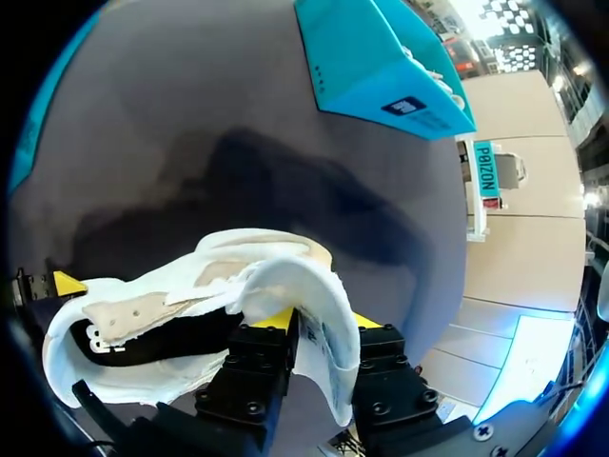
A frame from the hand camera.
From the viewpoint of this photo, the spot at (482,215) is forty-four inches away.
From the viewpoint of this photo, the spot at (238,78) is seven inches away.
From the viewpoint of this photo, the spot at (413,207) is fourteen inches away.
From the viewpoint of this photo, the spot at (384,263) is twelve inches away.
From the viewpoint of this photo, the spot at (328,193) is ten inches away.
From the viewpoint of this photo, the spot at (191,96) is six inches away.
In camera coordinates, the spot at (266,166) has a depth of eight inches.
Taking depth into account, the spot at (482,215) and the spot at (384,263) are fifty-five inches apart.
